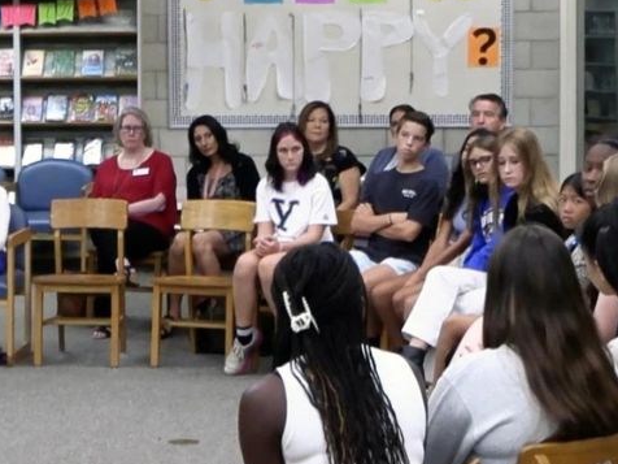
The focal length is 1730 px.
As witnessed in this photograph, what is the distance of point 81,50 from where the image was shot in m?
11.0

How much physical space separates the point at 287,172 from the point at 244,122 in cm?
316

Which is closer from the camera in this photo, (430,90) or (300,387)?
(300,387)

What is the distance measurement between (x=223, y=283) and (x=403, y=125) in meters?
1.08

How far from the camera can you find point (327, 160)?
28.7ft

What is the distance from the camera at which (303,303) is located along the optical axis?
323 centimetres

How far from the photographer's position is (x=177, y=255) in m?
8.21

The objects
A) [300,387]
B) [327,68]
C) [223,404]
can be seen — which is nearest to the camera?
[300,387]

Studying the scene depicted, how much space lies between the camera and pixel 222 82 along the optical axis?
432 inches

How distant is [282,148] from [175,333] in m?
1.42

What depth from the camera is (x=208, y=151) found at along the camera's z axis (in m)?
8.59

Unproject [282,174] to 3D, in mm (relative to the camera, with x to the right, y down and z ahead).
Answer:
(-121, -261, 7919)

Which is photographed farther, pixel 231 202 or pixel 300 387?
pixel 231 202

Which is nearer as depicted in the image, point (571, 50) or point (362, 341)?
point (362, 341)

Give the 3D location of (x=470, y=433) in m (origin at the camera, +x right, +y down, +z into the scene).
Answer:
(0.30, 0.38, 3.35)

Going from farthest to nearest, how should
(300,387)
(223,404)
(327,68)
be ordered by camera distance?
(327,68), (223,404), (300,387)

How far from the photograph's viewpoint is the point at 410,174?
310 inches

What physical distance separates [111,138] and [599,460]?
8.03 metres

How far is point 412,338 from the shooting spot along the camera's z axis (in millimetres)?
6717

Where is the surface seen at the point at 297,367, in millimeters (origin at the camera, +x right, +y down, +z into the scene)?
(-21, 250, 3232)

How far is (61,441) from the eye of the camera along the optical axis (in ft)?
20.5

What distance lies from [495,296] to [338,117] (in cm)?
767

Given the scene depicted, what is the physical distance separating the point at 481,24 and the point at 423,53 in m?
0.40
